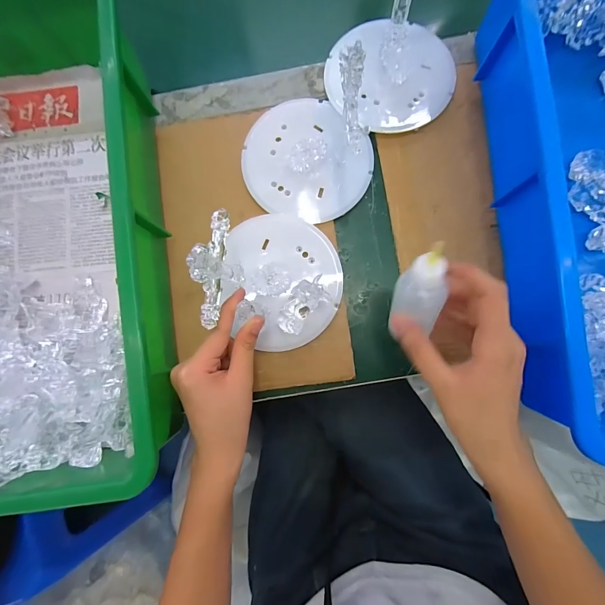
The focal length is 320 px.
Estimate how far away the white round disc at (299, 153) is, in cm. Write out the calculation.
Edge pixels: (241, 161), (374, 161)
Physical span ≈ 13.2 cm
Span in the image = 374 - 241 = 133 px
Depth = focal length × physical span / span in the image = 320 × 13.2 / 133 = 31.8 cm
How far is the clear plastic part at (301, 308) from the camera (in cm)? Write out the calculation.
Edge pixels: (279, 327), (321, 285)
Physical span ≈ 5.7 cm
Span in the image = √((321 - 279)² + (327 - 285)²) = 59 px
Depth = focal length × physical span / span in the image = 320 × 5.7 / 59 = 30.9 cm
